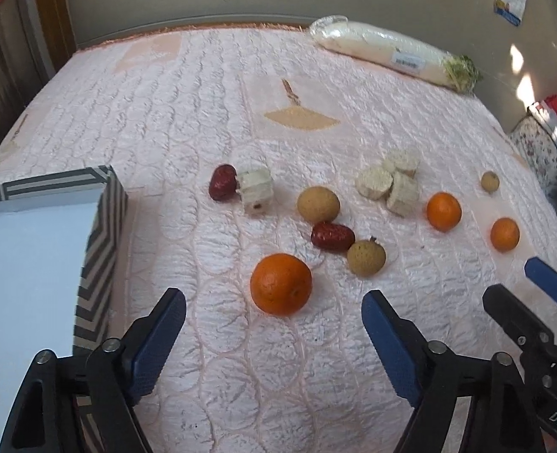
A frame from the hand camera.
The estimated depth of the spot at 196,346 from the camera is 129 millimetres.
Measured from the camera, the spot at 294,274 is 128 millimetres away.
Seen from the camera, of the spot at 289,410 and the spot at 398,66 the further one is the spot at 398,66.
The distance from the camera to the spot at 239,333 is 136 millimetres.
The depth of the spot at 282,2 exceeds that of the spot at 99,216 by 341 millimetres.
